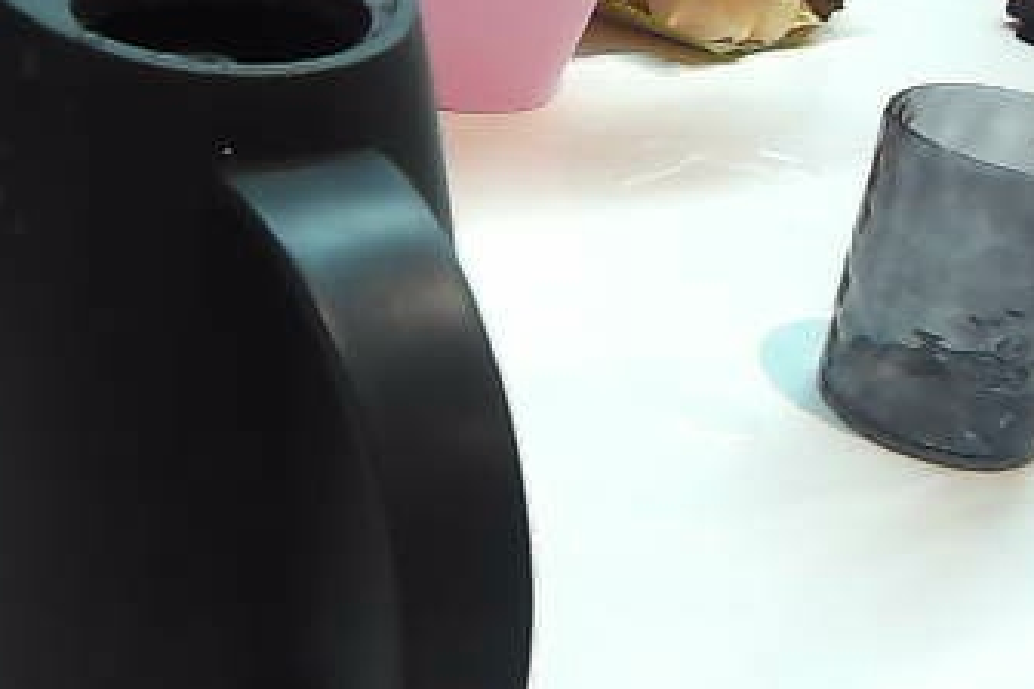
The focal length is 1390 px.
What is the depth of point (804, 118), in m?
0.689
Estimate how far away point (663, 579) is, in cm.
37.1
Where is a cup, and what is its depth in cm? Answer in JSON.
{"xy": [1001, 204], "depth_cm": 39.1}
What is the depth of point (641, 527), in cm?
39.0
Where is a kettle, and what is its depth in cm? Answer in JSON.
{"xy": [189, 465], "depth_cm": 22.4}
